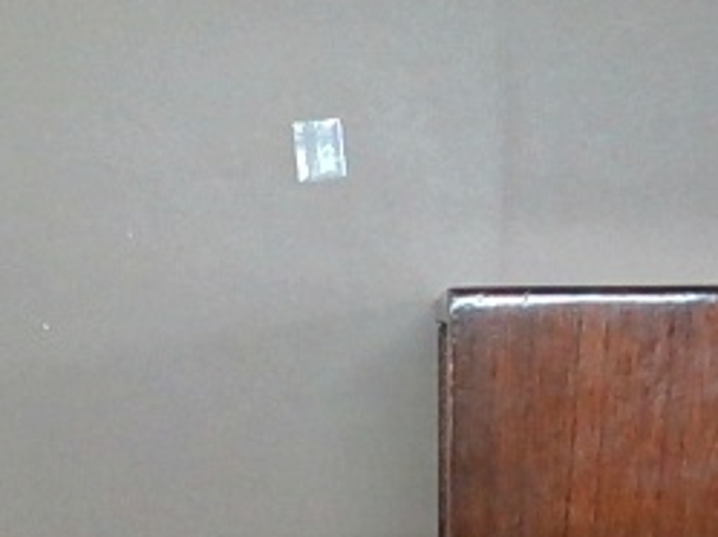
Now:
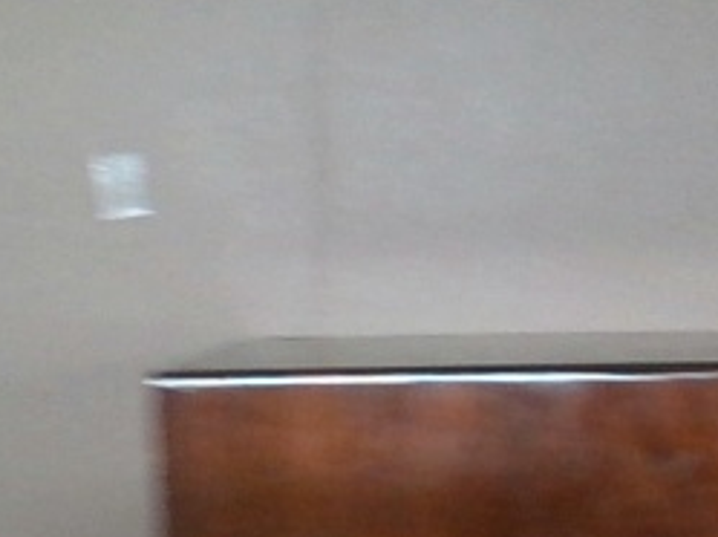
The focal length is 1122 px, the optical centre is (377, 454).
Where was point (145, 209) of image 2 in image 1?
[338, 172]
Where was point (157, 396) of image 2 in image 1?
[448, 309]
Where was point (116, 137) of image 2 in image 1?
[311, 106]
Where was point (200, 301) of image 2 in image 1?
[388, 262]
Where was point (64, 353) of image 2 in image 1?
[256, 311]
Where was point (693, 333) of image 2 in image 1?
out of view
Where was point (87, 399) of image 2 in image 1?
[276, 356]
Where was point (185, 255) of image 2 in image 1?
[376, 218]
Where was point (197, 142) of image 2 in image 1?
[390, 110]
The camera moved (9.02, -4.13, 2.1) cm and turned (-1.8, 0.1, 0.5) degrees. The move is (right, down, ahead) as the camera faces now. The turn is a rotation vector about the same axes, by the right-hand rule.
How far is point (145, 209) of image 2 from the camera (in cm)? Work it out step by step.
In image 1: (338, 172)
Lens distortion: small
Corrected for the turn = (338, 172) rotated by (1.8, -0.1, -0.5) degrees = (333, 135)
Parallax in x = 333 - 145 = 188 px
Pixels from centre = 333 - 377 = -44 px
Depth = (focal length * move right - pixels from centre * move ahead) / parallax = (1122 * 9.02 - (-44) * 2.1) / 188 = (10120.44 - (-92.4)) / 188 = 10212.84 / 188 = 54.3 cm
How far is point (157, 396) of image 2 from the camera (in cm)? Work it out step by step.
In image 1: (448, 309)
Lens distortion: small
Corrected for the turn = (448, 309) rotated by (1.8, -0.1, -0.5) degrees = (445, 272)
Parallax in x = 445 - 157 = 288 px
Pixels from centre = 445 - 377 = 68 px
Depth = (focal length * move right - pixels from centre * move ahead) / parallax = (1122 * 9.02 - 68 * 2.1) / 288 = (10120.44 - 142.8) / 288 = 9977.64 / 288 = 34.6 cm
